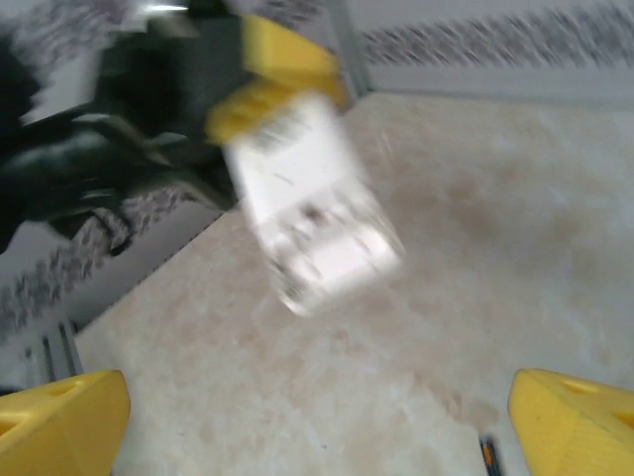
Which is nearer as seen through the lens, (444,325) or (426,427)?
(426,427)

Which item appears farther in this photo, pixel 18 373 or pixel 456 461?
pixel 18 373

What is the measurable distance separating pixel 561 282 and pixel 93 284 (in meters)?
0.677

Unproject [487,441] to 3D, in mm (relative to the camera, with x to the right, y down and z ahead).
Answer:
(128, 149, 289)

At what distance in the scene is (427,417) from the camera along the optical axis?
0.319 m

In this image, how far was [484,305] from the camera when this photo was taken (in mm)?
369

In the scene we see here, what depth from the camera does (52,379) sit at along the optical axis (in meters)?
0.550

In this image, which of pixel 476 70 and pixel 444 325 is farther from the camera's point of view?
pixel 476 70

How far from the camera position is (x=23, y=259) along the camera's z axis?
0.583 meters

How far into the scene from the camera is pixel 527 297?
35.7cm

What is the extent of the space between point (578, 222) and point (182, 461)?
0.462 metres

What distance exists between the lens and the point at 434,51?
0.675m

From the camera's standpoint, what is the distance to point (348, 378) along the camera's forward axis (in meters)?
0.372

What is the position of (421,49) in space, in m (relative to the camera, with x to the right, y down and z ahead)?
(0.187, -0.346, 0.693)

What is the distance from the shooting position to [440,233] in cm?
45.6

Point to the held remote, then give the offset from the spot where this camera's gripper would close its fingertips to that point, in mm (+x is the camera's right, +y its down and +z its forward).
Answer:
(312, 213), offset (-3, -47, 65)

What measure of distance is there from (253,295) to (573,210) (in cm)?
38.1

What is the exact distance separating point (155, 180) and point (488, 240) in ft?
1.144
